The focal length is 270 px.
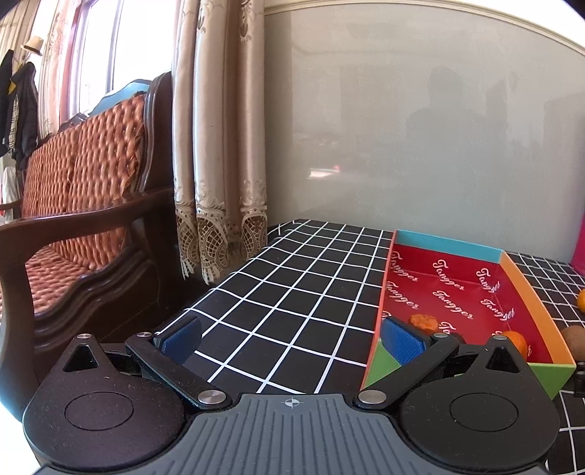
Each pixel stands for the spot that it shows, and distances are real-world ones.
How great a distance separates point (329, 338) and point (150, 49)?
3.907 feet

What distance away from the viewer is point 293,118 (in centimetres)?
56.4

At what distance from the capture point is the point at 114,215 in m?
0.453

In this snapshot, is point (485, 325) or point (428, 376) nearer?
point (428, 376)

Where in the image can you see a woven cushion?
(84, 182)

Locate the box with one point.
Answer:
(526, 292)

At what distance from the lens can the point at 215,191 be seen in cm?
52.9

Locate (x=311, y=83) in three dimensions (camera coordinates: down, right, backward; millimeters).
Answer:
(-372, 42, -517)

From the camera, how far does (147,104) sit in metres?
0.536

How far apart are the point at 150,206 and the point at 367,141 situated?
0.491 meters

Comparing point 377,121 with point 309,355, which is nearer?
point 309,355

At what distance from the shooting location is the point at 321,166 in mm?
579

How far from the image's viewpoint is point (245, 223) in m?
0.599

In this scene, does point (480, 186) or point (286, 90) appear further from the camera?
point (286, 90)

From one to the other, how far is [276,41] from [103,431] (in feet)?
2.337

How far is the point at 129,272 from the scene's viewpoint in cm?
56.9

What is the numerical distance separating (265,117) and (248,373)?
1.859 ft

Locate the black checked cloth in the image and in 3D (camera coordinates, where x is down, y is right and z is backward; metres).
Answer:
(293,285), at (0.039, 0.001, -0.323)

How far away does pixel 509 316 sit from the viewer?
0.761ft

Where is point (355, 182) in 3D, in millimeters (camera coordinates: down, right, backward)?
(-148, 135, -561)
